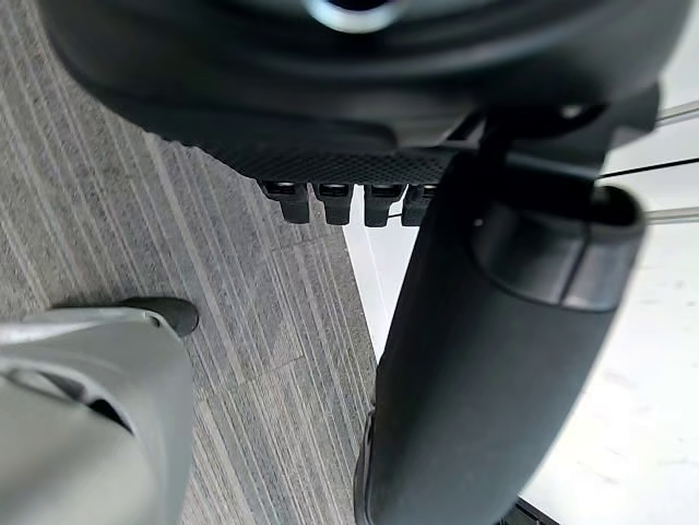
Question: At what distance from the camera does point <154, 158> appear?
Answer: 50.3 centimeters

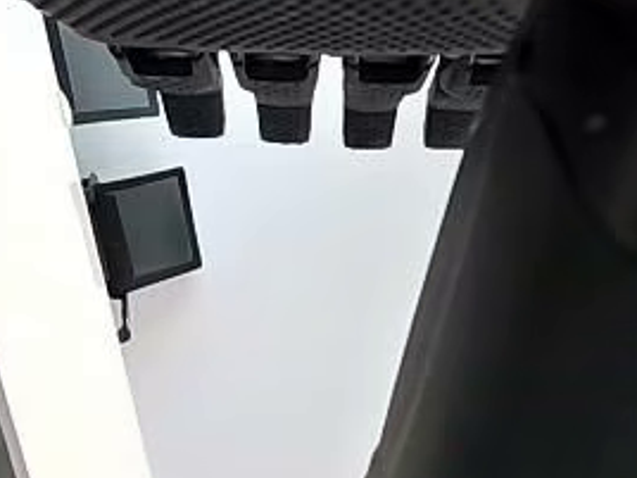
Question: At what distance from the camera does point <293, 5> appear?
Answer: 7.4 centimeters

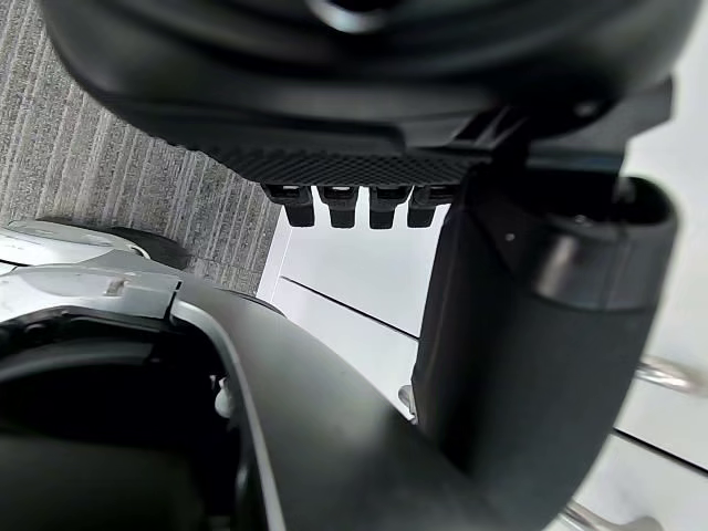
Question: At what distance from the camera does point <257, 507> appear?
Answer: 4.3 centimeters

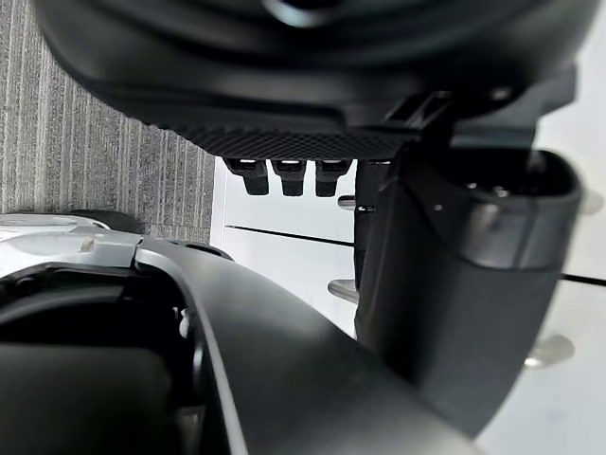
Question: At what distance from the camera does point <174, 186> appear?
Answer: 58.2 centimeters

